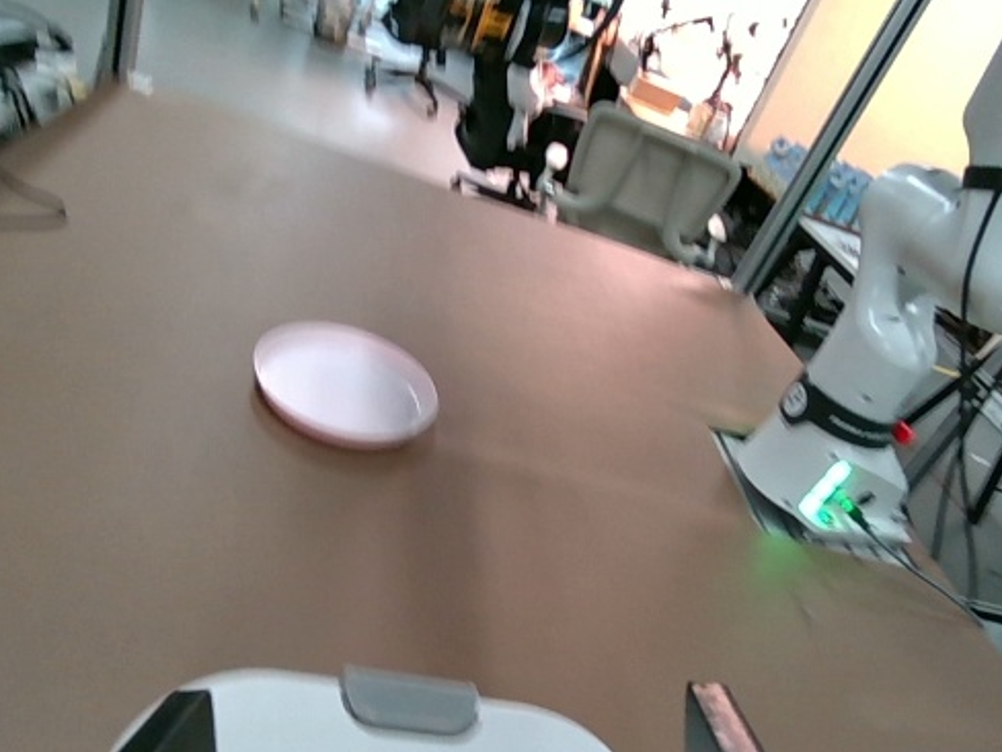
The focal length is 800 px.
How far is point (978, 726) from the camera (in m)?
0.755
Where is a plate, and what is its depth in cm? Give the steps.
Position in the image: (337, 381)
Edge pixels: (255, 366), (436, 406)
Size in pixels = sqrt((436 - 255)^2 + (406 - 366)^2) = 185 px
Physical size ≈ 18.0 cm
Depth = focal length * physical size / size in pixels = 800 * 18.0 / 185 = 77.8 cm
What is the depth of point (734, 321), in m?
1.424
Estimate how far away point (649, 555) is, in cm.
77.6
